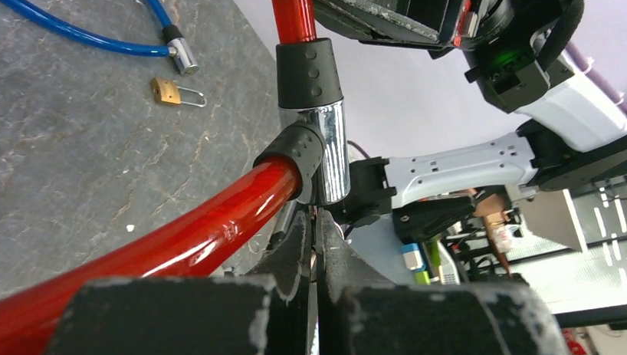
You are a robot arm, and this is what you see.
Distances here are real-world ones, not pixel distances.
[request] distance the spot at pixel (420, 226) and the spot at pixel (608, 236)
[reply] 166.5 inches
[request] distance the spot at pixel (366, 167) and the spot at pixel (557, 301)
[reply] 161.7 inches
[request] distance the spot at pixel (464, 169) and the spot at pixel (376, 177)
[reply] 4.5 inches
